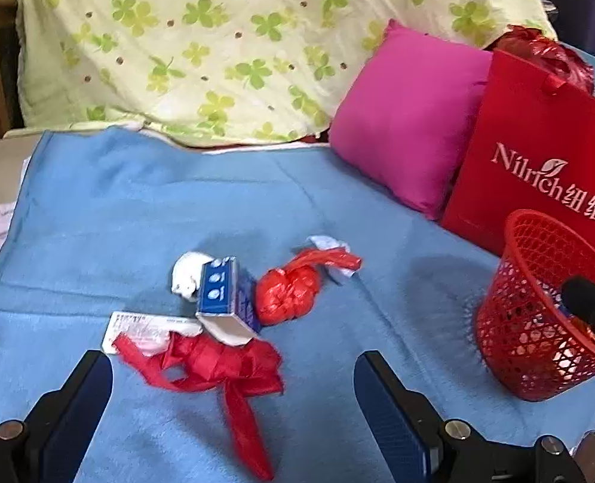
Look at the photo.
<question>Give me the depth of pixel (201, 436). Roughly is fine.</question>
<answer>Approximately 28 cm.</answer>
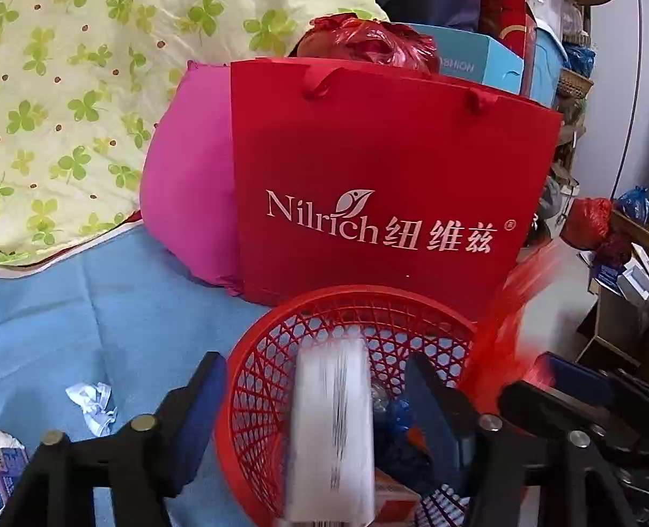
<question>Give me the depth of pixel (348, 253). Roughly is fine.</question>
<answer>Approximately 35 cm.</answer>
